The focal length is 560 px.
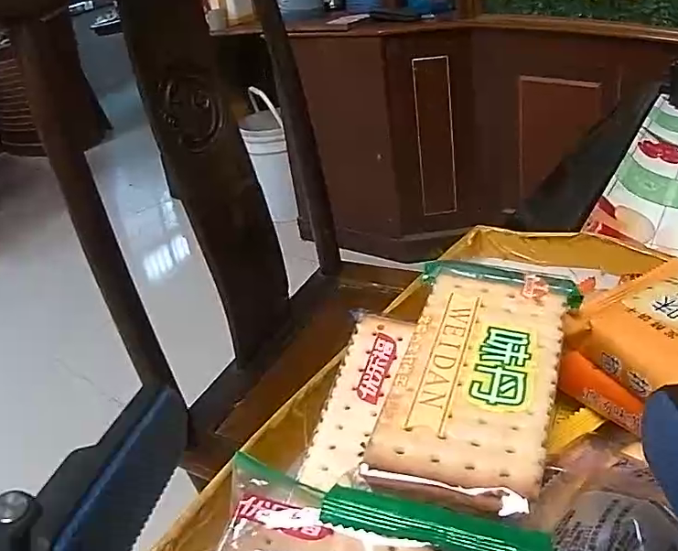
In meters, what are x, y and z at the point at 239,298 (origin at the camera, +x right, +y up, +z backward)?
(-0.116, -0.028, -0.649)

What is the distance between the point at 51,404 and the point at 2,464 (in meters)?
0.235

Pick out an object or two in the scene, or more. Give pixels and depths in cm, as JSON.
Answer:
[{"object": "Weidan crackers", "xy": [483, 381], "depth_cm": 15.5}, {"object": "carved wooden chair", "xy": [199, 106], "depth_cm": 58.9}]

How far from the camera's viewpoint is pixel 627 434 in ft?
0.598

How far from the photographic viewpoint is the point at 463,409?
14.9cm

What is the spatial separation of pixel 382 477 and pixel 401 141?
144.6 cm

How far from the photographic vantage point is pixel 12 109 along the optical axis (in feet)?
10.693

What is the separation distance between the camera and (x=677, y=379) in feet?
0.486

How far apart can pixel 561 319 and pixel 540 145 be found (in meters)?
1.371

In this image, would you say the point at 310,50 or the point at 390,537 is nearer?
the point at 390,537

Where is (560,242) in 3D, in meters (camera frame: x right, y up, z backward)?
(0.119, 0.017, -0.287)

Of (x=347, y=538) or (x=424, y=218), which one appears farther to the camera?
(x=424, y=218)

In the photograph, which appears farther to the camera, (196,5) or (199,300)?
(199,300)

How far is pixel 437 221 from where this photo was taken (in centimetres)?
166.6

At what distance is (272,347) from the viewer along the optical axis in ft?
2.337

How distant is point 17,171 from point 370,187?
265.1cm

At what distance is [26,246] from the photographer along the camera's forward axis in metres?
2.222

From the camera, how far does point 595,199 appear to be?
37.8 cm
